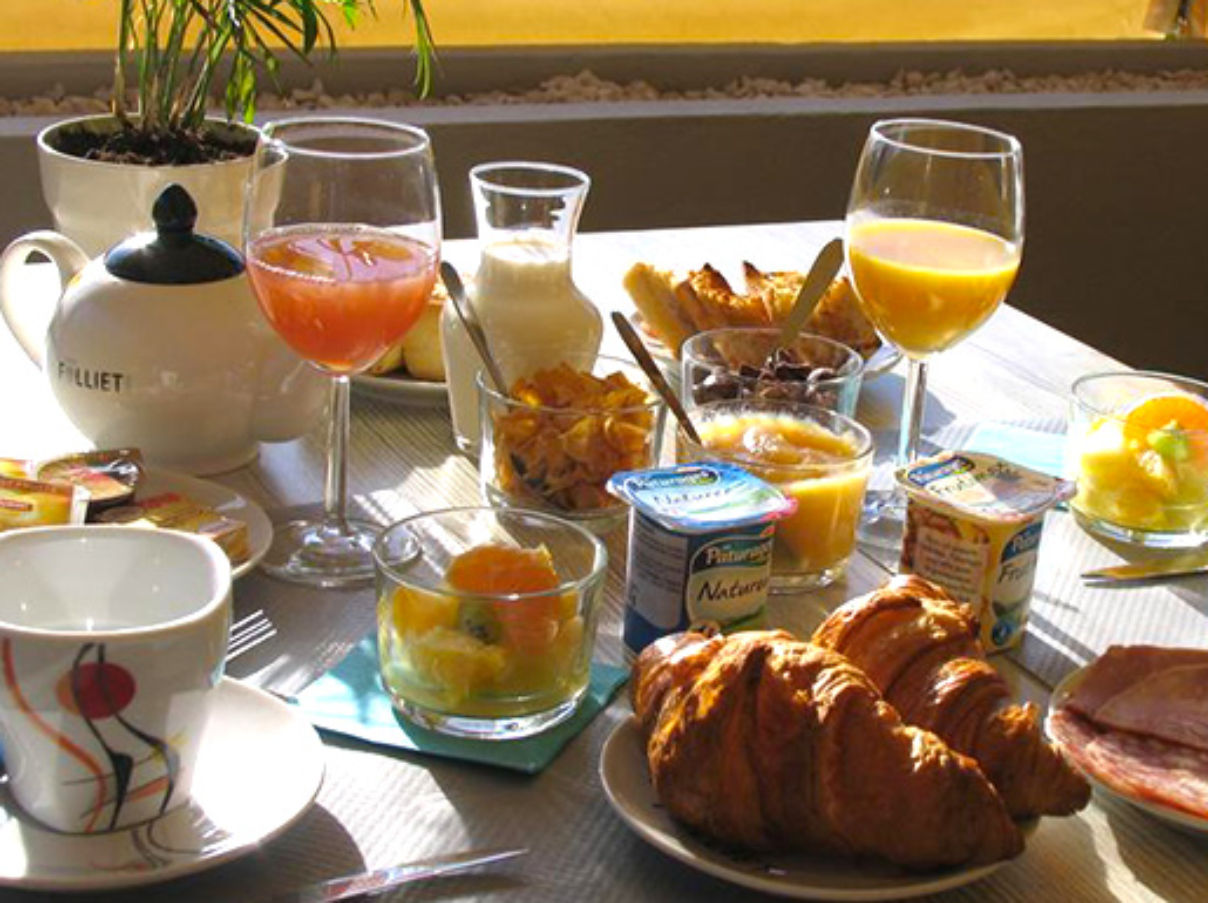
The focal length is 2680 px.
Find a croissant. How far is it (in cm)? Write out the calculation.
Location: (805, 758)
Opposite edges: (632, 683), (1021, 847)
Apparent span = √((1021 - 632)² + (847 - 683)²) = 422 px
True span ≈ 14.3 cm
Depth = focal length · true span / apparent span = 2680 · 14.3 / 422 = 90.8 cm
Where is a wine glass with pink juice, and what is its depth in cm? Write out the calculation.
Location: (338, 287)
Opposite edges: (324, 582), (348, 118)
Apparent span = √((348 - 324)² + (582 - 118)²) = 465 px
True span ≈ 19.5 cm
Depth = focal length · true span / apparent span = 2680 · 19.5 / 465 = 112.4 cm
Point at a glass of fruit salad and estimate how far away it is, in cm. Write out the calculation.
Location: (486, 618)
Opposite edges: (456, 732), (519, 510)
Apparent span = √((519 - 456)² + (732 - 510)²) = 231 px
True span ≈ 8.6 cm
Depth = focal length · true span / apparent span = 2680 · 8.6 / 231 = 99.8 cm
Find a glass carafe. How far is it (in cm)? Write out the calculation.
Location: (521, 284)
Opposite edges: (474, 451), (545, 165)
Apparent span = √((545 - 474)² + (451 - 165)²) = 295 px
True span ≈ 13.9 cm
Depth = focal length · true span / apparent span = 2680 · 13.9 / 295 = 126.3 cm
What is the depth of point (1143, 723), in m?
1.00
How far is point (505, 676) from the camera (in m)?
0.99
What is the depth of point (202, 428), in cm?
120.6
